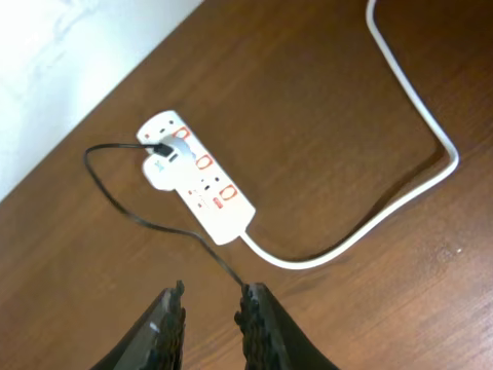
### How far is the socket laterally from where the fingertips are?
left 0.6 cm

### The socket — how far ahead of the fingertips along the approach axis?
~32.1 cm

